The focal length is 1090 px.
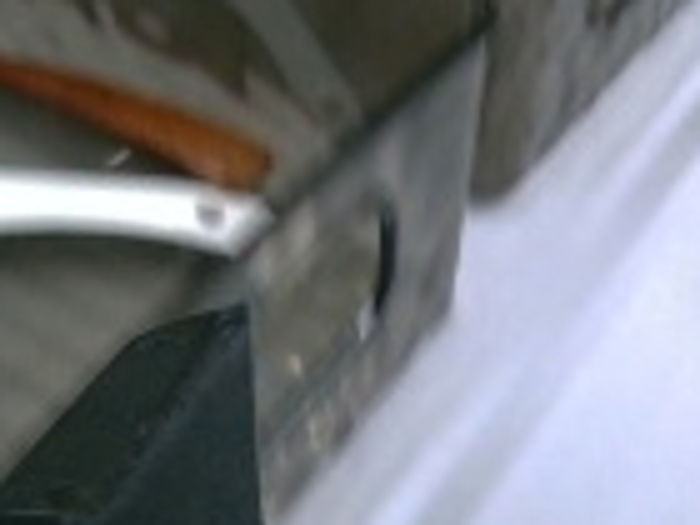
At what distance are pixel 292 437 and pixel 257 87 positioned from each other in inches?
3.26

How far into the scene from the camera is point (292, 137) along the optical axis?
0.239m

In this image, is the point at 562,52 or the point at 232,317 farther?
the point at 562,52

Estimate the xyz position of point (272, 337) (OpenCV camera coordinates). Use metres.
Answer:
(-0.011, 0.011, 0.161)

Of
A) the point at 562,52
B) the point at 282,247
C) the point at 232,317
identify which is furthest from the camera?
the point at 562,52

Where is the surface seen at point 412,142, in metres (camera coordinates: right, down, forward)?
(0.010, -0.019, 0.171)

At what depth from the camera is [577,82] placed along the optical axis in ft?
0.844

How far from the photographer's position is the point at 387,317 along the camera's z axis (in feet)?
0.656

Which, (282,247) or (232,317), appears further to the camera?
(282,247)

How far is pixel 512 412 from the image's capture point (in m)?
0.217

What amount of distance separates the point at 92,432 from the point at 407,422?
141 millimetres

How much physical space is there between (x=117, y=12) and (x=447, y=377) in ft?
0.351

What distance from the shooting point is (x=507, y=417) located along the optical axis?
0.709 ft

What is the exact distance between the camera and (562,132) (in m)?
0.267

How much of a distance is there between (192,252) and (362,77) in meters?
0.058

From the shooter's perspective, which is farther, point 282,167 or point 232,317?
point 282,167

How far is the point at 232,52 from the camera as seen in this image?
23.3 centimetres

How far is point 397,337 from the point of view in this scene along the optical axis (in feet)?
0.691

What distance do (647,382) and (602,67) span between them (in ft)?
0.291

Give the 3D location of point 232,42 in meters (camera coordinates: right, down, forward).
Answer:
(-0.023, -0.045, 0.230)

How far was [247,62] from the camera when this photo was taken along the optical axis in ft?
0.762

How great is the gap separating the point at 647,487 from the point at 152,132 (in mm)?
131

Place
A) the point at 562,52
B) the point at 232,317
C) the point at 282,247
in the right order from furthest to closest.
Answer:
the point at 562,52, the point at 282,247, the point at 232,317
